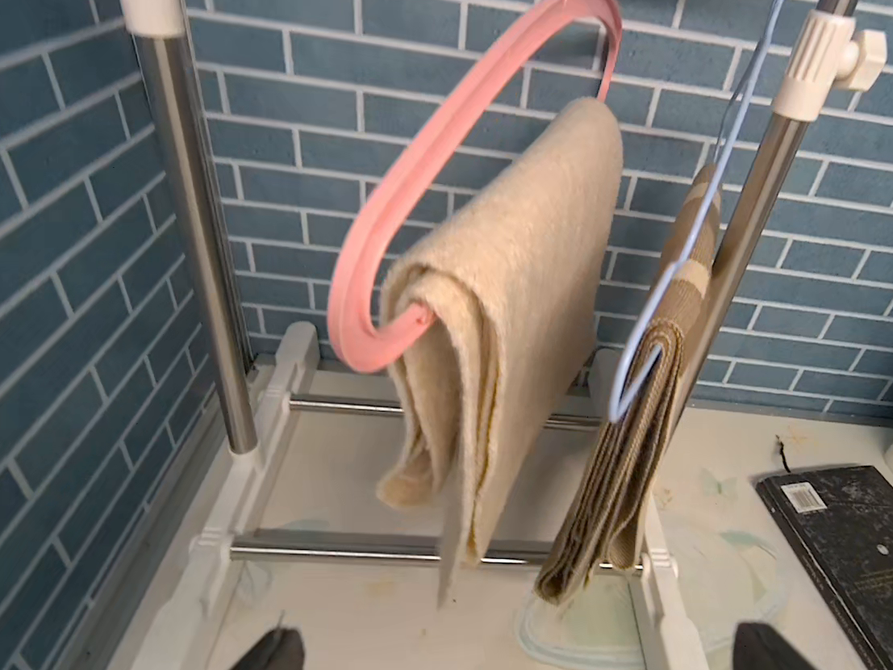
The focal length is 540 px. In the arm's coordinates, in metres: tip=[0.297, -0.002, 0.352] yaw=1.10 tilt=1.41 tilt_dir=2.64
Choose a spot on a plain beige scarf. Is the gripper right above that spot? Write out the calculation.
Plain beige scarf: at (514, 277)
Spot straight below the gripper: below the picture
Error right in the picture ≈ 0.004 m
Error up in the picture ≈ 0.175 m
Picture right, in the arm's axes = (cos(yaw), sin(yaw)) = (cos(1.10), sin(1.10)) = (0.454, 0.891)
Picture up, in the arm's axes = (-sin(yaw), cos(yaw)) = (-0.891, 0.454)
Move = error right × picture right + error up × picture up = 0.004 × (0.454, 0.891) + 0.175 × (-0.891, 0.454) = (-0.154, 0.083) m
New position = tip + move = (0.297, -0.002) + (-0.154, 0.083) = (0.143, 0.081) m
Distance to move = √((-0.154)² + 0.083²) = 0.175 m
Lined up (within 0.02 m)? 0.175 ≥ 0.02, so no
